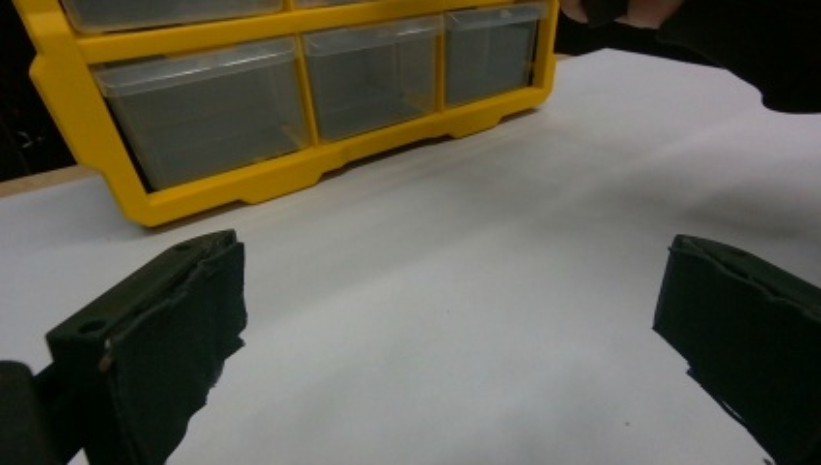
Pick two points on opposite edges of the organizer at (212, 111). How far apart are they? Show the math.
Actual span ≈ 35.1 cm
Edge pixels: (53, 113), (514, 113)
Apparent span = 514 - 53 = 461 px
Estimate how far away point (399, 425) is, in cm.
16.6
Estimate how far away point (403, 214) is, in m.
0.290
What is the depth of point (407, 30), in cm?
31.4
